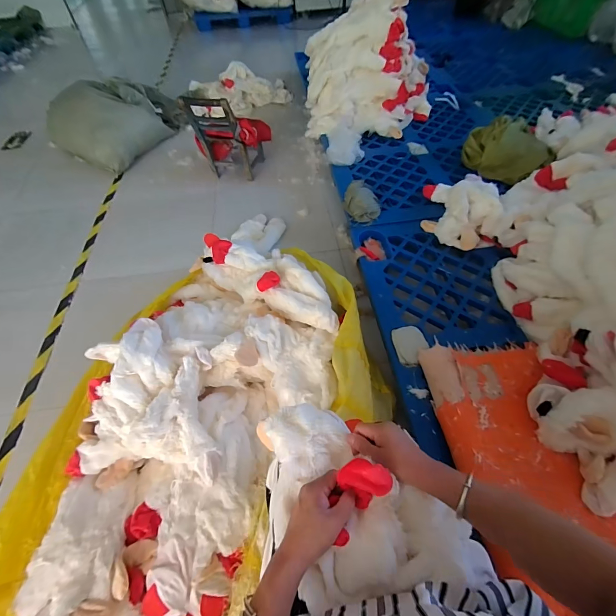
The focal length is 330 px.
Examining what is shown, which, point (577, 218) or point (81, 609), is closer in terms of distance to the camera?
point (81, 609)

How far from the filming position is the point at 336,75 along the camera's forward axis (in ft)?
6.024

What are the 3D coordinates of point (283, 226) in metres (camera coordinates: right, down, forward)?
(-0.115, -0.391, 1.560)

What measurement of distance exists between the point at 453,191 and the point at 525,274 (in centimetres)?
48.3

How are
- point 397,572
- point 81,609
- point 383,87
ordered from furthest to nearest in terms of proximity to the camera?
point 383,87, point 81,609, point 397,572

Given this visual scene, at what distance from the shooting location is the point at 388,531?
443 mm

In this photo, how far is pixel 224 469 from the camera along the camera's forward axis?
800mm

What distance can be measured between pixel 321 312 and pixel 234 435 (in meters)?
0.419

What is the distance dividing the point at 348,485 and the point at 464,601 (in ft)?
0.599

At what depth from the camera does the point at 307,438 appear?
0.517 metres

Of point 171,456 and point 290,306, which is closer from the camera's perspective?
point 171,456

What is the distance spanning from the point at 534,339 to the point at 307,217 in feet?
3.668

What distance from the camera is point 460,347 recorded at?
0.999 metres

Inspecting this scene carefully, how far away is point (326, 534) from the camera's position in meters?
0.426

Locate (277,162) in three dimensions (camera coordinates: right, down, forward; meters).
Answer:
(-0.184, -0.884, 1.991)

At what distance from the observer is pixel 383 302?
1.142 metres

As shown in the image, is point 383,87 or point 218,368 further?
point 383,87

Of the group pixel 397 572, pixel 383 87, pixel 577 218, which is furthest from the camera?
pixel 383 87

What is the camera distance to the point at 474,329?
3.541 feet

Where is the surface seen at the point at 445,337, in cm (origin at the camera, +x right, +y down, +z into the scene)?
(44.9, 9.5, 106.3)

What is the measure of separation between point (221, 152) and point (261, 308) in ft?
4.082

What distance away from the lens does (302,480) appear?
504 millimetres

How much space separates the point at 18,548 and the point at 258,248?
3.889 feet
